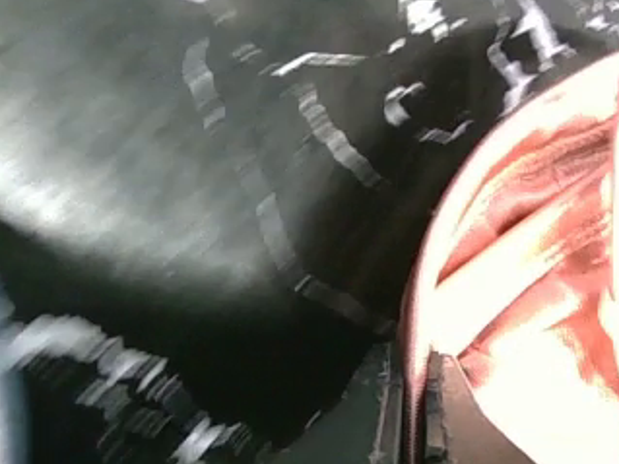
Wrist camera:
(1) What's the distance between the spot at (14, 449) and the spot at (507, 342)? I need it in meters. Digits only.
Solution: 0.089
(2) i need the depth for the spot at (10, 86)
I need it in meters. Digits only.
Solution: 0.105
(3) Estimate the real-world distance between the spot at (181, 230) and the spot at (10, 86). I need it in meters. Digits only.
Solution: 0.031
(4) is the spot at (14, 449) more distant from the lens than the spot at (507, 342)
Yes or no?
Solution: no
(5) what depth is the spot at (268, 379) at
I need it in meters. Digits only.
Solution: 0.137
(6) How far does the spot at (484, 41) lie from the point of view of this shot? I need it in meters. Digits only.
Solution: 0.158
